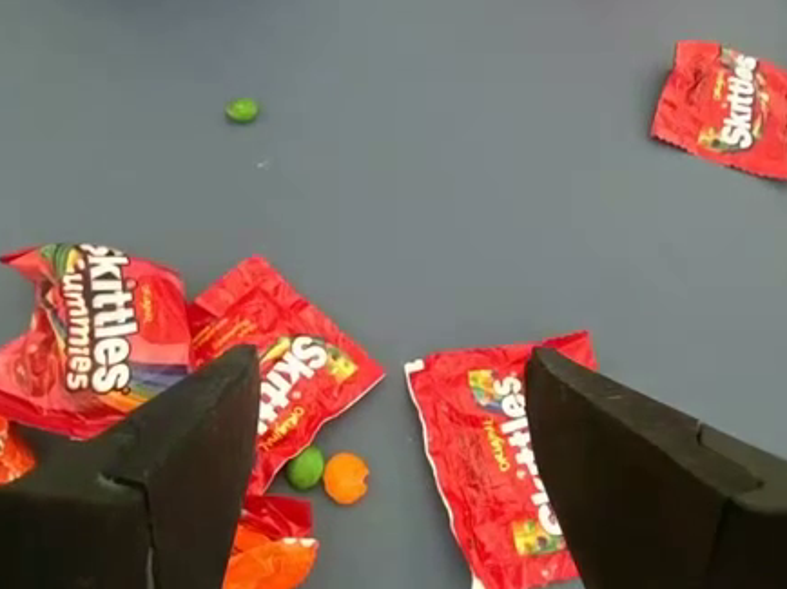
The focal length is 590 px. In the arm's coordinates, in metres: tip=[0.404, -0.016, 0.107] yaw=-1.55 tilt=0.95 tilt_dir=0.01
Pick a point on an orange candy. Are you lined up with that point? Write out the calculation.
Orange candy: at (345, 473)
Going straight down, the gripper lands at: (367, 500)
Offset right in the picture ≈ -0.007 m
Offset up in the picture ≈ 0.008 m
Picture right, in the arm's axes = (cos(yaw), sin(yaw)) = (cos(-1.55), sin(-1.55)) = (0.021, -1.000)
Picture up, in the arm's axes = (-sin(yaw), cos(yaw)) = (1.000, 0.021)
Move = offset right · picture right + offset up · picture up = -0.007 · (0.021, -1.000) + 0.008 · (1.000, 0.021) = (0.008, 0.007) m
Goal = tip + move = (0.404, -0.016) + (0.008, 0.007) = (0.412, -0.009) m
Distance to move = √(0.008² + 0.007²) = 0.011 m
Lined up (within 0.02 m)? 0.011 < 0.02, so yes
